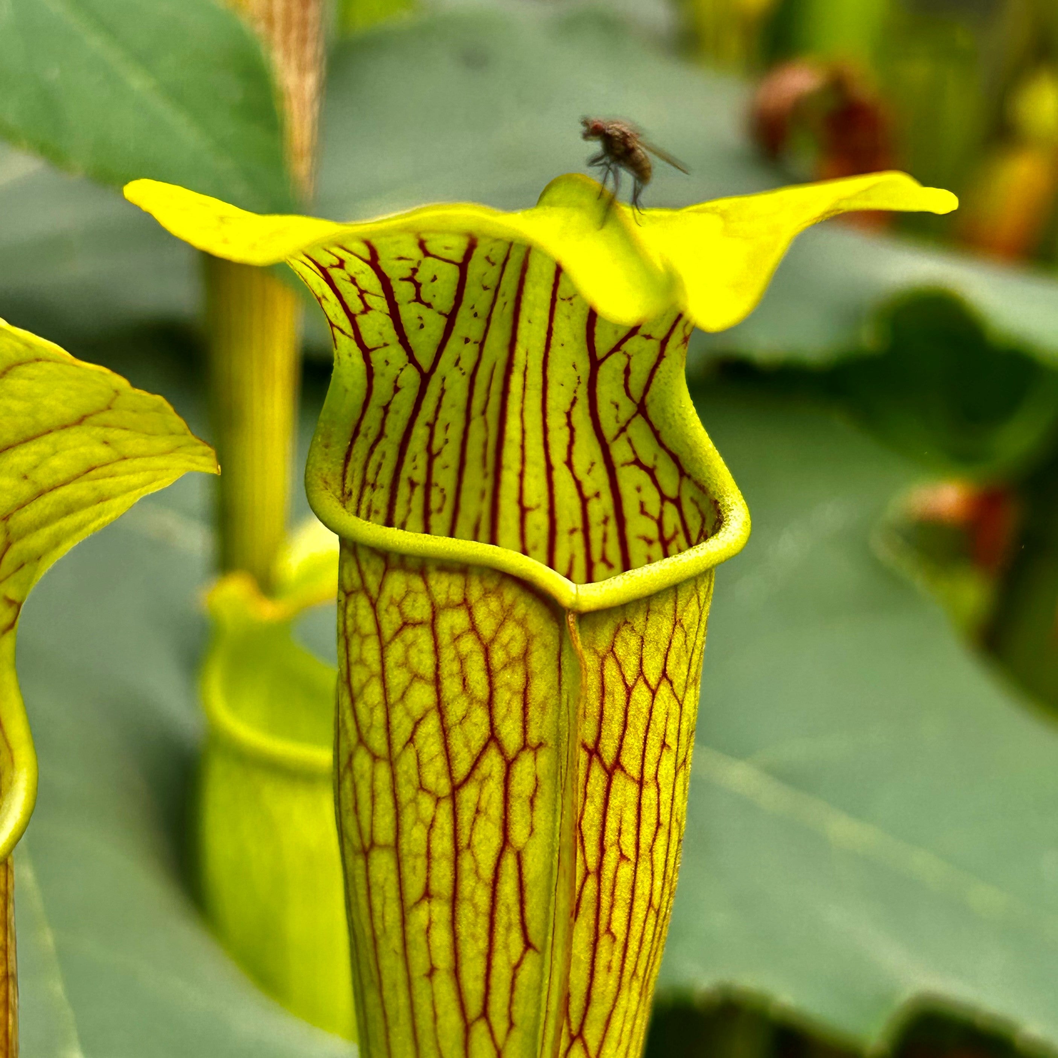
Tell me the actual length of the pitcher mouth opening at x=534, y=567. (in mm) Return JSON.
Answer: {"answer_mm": 28}
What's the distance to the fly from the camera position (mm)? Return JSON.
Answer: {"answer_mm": 126}
